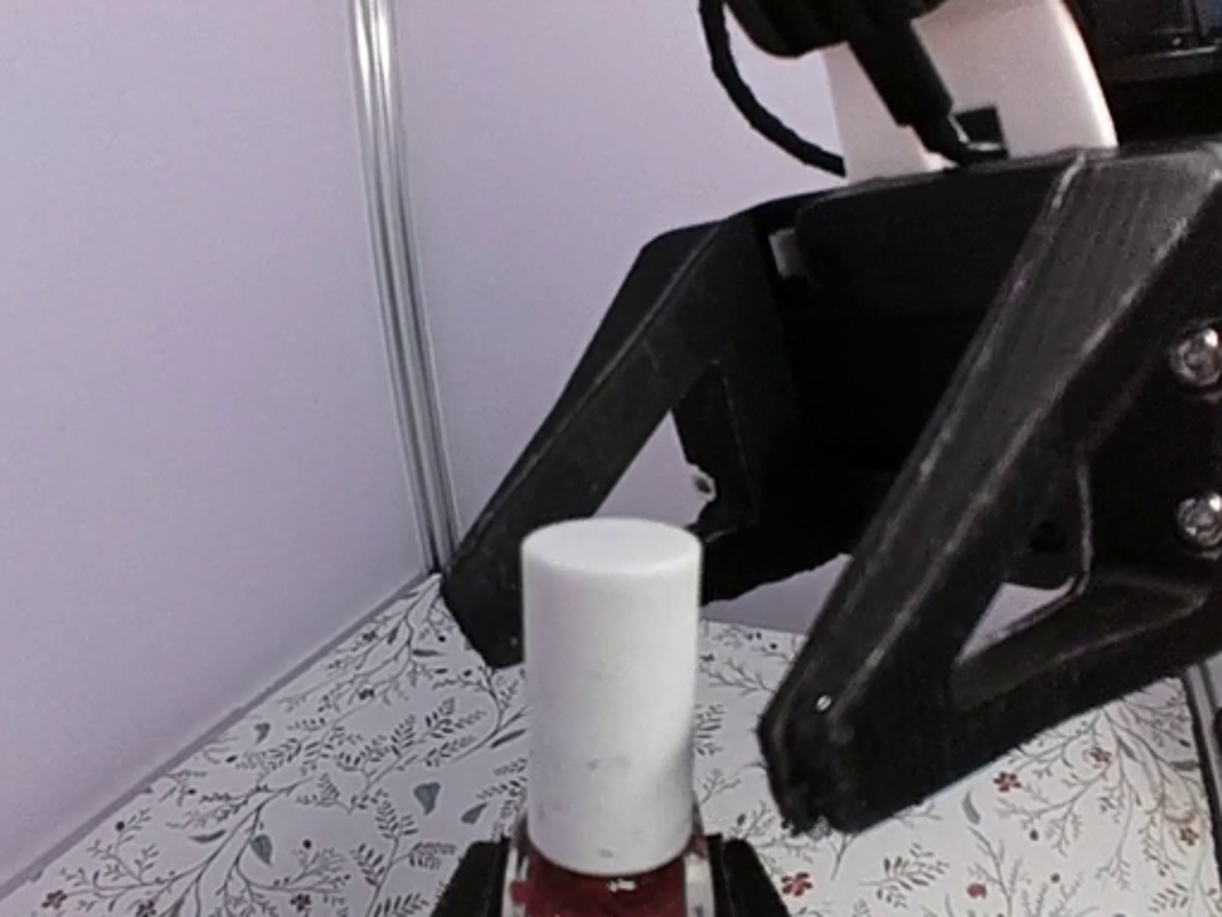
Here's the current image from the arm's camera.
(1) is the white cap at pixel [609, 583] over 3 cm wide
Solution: No
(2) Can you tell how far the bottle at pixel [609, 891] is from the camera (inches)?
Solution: 3
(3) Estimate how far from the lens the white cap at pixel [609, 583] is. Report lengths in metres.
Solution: 0.06
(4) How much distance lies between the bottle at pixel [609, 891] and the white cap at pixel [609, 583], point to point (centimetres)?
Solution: 3
